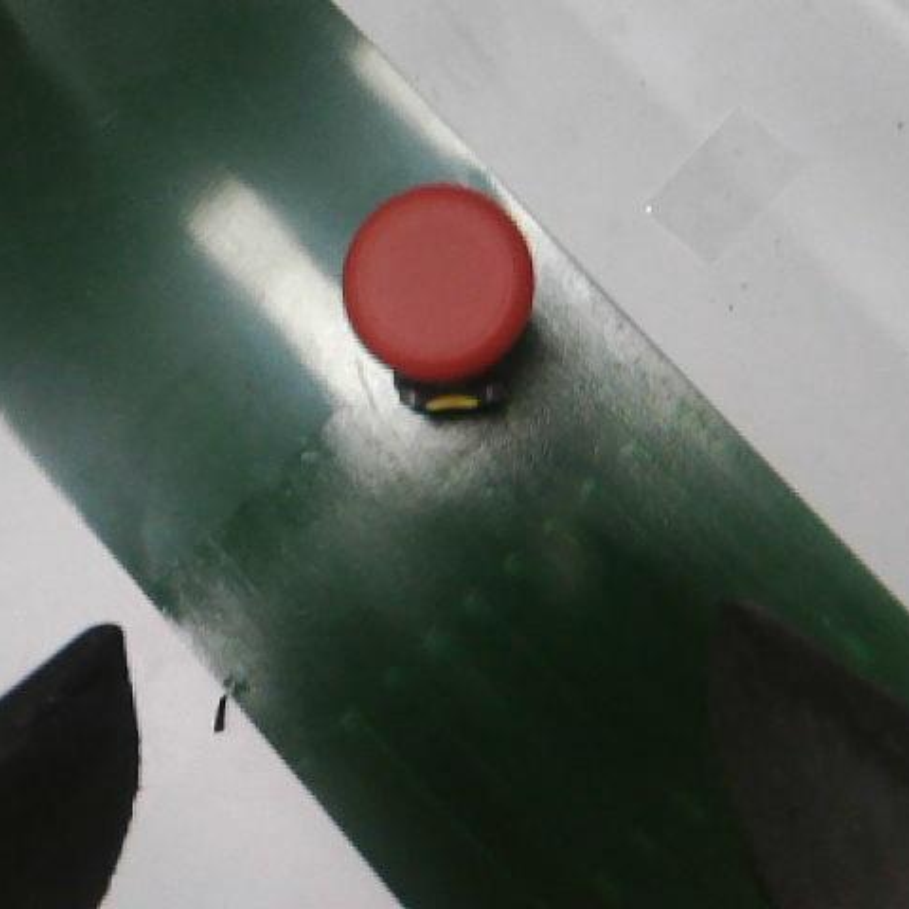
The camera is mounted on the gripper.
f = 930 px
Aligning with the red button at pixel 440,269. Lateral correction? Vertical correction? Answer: Adjust 0.2 cm to the right and 3.4 cm up.
